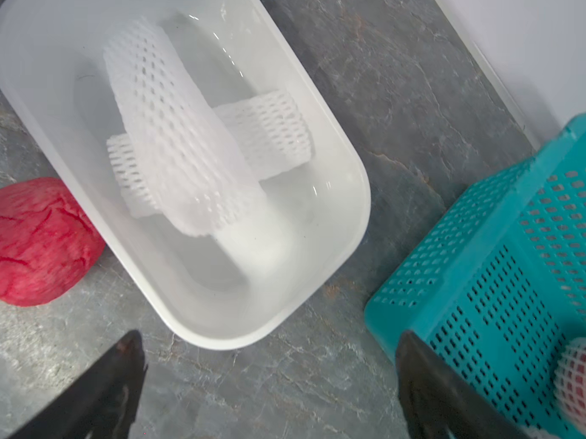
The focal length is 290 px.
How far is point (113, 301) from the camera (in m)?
0.218
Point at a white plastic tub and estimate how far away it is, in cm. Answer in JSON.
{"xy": [223, 286], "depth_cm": 23.7}
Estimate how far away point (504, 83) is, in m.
0.345
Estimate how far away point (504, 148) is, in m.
0.334
